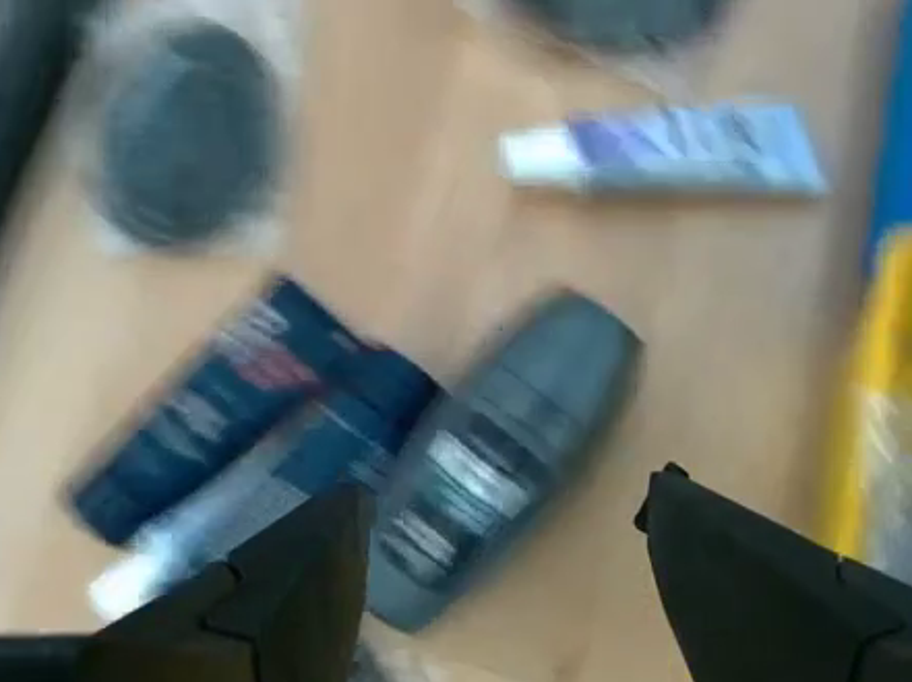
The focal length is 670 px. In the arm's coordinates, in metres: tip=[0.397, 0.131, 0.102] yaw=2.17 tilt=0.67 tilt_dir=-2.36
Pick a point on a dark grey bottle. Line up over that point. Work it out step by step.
Dark grey bottle: at (509, 443)
Spot straight below the gripper: (522, 534)
Error right in the image: about -0.001 m
Error up in the image: about 0.023 m
Image right, in the arm's axes = (cos(yaw), sin(yaw)) = (cos(2.17), sin(2.17)) = (-0.564, 0.826)
Image up, in the arm's axes = (-sin(yaw), cos(yaw)) = (-0.826, -0.564)
Move = error right * image right + error up * image up = -0.001 * (-0.564, 0.826) + 0.023 * (-0.826, -0.564) = (-0.018, -0.014) m
New position = tip + move = (0.397, 0.131) + (-0.018, -0.014) = (0.379, 0.117) m
Length of the move = sqrt((-0.018)^2 + (-0.014)^2) = 0.023 m
Lined up already (within 0.02 m)? 0.023 >= 0.02, so no
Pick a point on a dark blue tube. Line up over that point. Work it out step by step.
Dark blue tube: at (240, 422)
Spot straight below the gripper: (522, 534)
Error right in the image: about -0.091 m
Error up in the image: about 0.038 m
Image right, in the arm's axes = (cos(yaw), sin(yaw)) = (cos(2.17), sin(2.17)) = (-0.564, 0.826)
Image up, in the arm's axes = (-sin(yaw), cos(yaw)) = (-0.826, -0.564)
Move = error right * image right + error up * image up = -0.091 * (-0.564, 0.826) + 0.038 * (-0.826, -0.564) = (0.020, -0.097) m
New position = tip + move = (0.397, 0.131) + (0.020, -0.097) = (0.417, 0.034) m
Length of the move = sqrt(0.020^2 + (-0.097)^2) = 0.099 m
Lined up already (within 0.02 m)? 0.099 >= 0.02, so no
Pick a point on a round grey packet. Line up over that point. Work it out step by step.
Round grey packet: at (191, 129)
Spot straight below the gripper: (522, 534)
Error right in the image: about -0.120 m
Error up in the image: about 0.154 m
Image right, in the arm's axes = (cos(yaw), sin(yaw)) = (cos(2.17), sin(2.17)) = (-0.564, 0.826)
Image up, in the arm's axes = (-sin(yaw), cos(yaw)) = (-0.826, -0.564)
Move = error right * image right + error up * image up = -0.120 * (-0.564, 0.826) + 0.154 * (-0.826, -0.564) = (-0.060, -0.186) m
New position = tip + move = (0.397, 0.131) + (-0.060, -0.186) = (0.337, -0.055) m
Length of the move = sqrt((-0.060)^2 + (-0.186)^2) = 0.195 m
Lined up already (within 0.02 m)? 0.195 >= 0.02, so no
